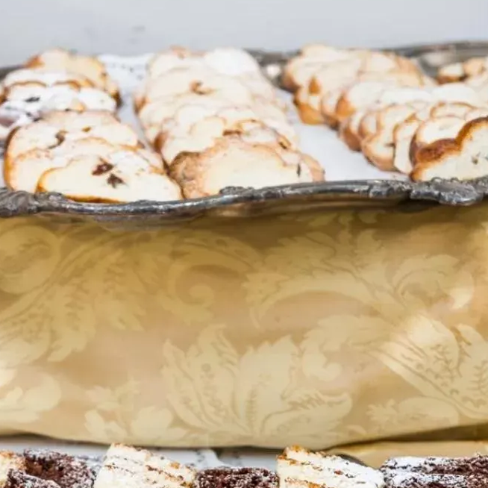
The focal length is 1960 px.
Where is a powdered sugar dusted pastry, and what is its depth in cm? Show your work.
Pixel: (240, 167)
Edges: (169, 171), (318, 164)
Size in pixels = sqrt((318 - 169)^2 + (171 - 164)^2) = 149 px
Real size ≈ 8.3 cm
Depth = focal length * real size / size in pixels = 1960 * 8.3 / 149 = 109.2 cm
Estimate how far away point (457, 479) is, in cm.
95.0
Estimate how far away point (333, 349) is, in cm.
108.4
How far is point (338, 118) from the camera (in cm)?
121.5
